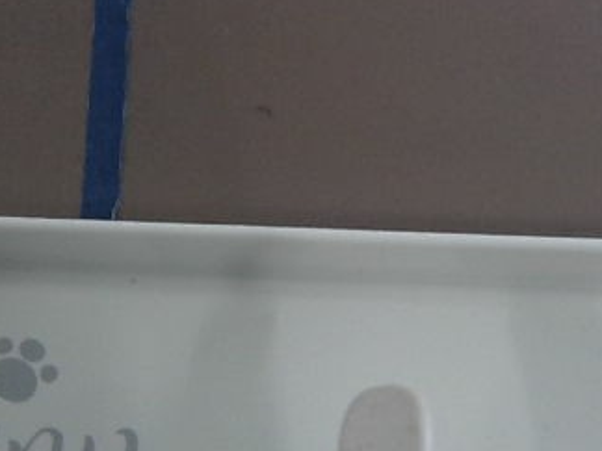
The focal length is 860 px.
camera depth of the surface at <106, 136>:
22.3 centimeters
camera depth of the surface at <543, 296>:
21.3 centimeters
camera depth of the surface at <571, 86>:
22.7 centimeters
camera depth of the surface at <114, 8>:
23.0 centimeters
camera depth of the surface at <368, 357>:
21.0 centimeters
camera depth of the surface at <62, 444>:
20.4 centimeters
